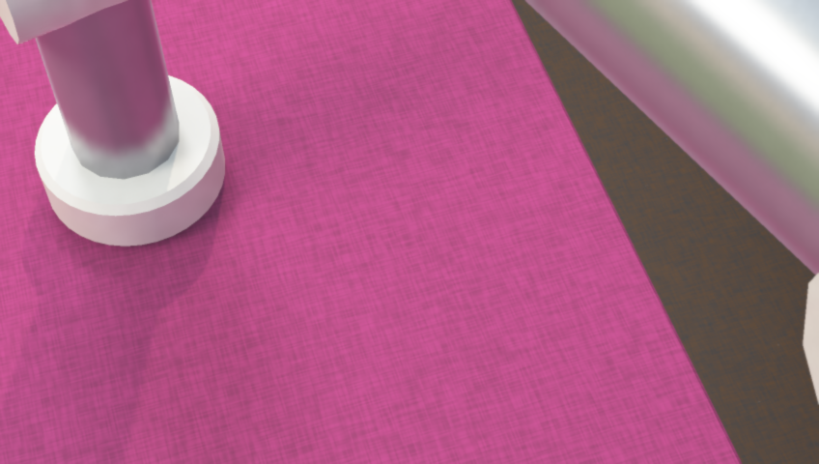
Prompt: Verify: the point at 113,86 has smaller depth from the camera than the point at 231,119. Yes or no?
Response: yes

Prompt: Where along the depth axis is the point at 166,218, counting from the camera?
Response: 0.726 meters

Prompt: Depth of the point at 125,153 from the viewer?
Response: 0.705 meters

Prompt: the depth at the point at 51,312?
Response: 0.718 meters

